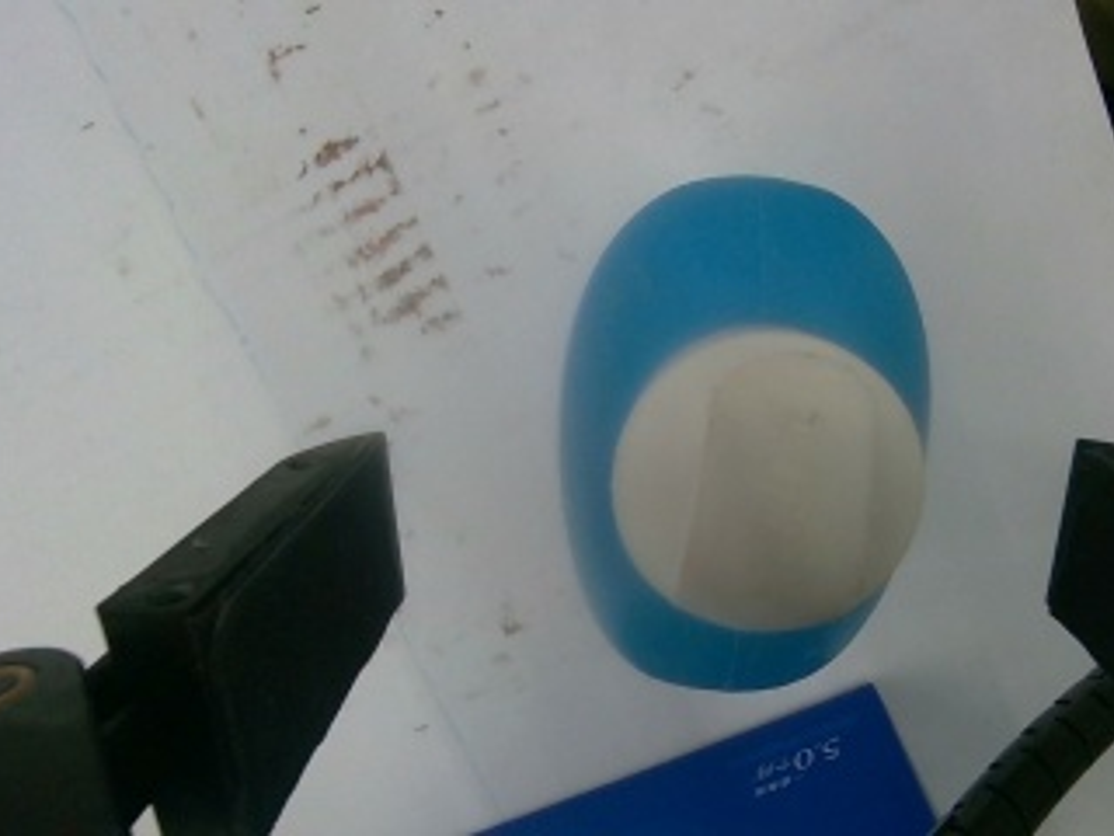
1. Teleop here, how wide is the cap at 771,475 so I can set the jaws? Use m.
0.032 m
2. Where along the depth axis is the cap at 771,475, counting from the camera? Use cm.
7.2 cm
